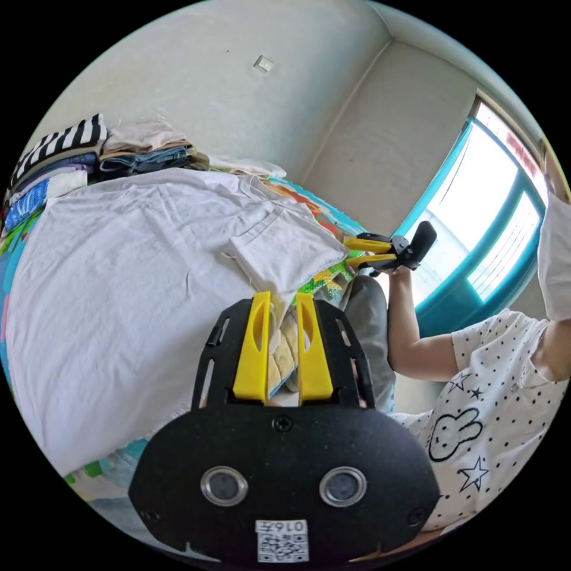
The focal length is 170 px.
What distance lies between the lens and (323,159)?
5.341 ft

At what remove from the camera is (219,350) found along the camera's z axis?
76 millimetres

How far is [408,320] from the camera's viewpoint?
1.307 feet

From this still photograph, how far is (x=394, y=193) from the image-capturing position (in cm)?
142.8

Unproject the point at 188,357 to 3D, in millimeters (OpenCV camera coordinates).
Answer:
(-106, 71, 149)

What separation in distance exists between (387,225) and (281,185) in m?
1.437

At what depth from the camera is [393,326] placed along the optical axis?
1.395ft

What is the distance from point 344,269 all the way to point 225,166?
2.326ft

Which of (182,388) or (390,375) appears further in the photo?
(390,375)

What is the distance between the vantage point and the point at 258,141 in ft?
3.469

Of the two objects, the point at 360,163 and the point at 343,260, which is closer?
the point at 343,260

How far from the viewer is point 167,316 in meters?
0.164

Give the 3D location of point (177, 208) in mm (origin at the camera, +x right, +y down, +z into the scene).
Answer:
(-258, -187, 307)

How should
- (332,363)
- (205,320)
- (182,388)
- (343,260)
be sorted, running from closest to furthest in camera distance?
(332,363) → (182,388) → (205,320) → (343,260)

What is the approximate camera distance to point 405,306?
1.369 ft

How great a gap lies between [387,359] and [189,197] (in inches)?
27.96

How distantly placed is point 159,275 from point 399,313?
1.843ft

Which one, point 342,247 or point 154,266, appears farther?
point 342,247

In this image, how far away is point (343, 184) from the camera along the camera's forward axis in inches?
66.01

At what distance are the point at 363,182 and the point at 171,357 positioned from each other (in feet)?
6.985

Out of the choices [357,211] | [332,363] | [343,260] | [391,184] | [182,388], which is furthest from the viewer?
[357,211]

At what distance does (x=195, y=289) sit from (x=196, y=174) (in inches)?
16.77

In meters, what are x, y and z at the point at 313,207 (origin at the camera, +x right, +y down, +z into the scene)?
(0.112, -0.378, 0.712)
